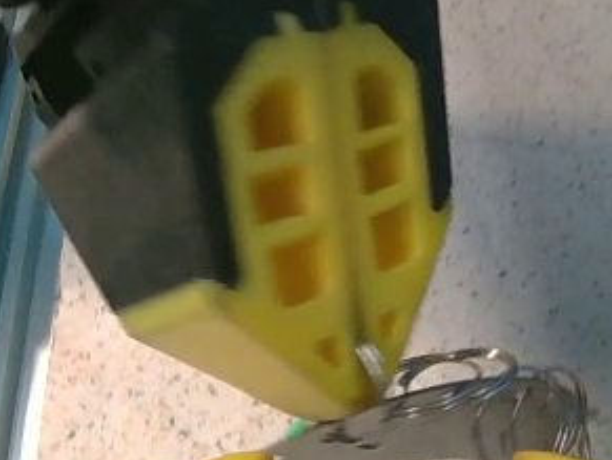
What is the distance between the camera and point <539, 206>?

Approx. 36.3 cm.

Depth to point <190, 272>, please.

Approx. 11.6 cm.

So how far away from us is point <308, 263> in this picture?

Approx. 12.7 cm.

How far is point <438, 82> away from point <589, 293>?

Approx. 22.1 cm.

Next, the distance between point <120, 124> and point <190, 272>.

Approx. 2.3 cm.

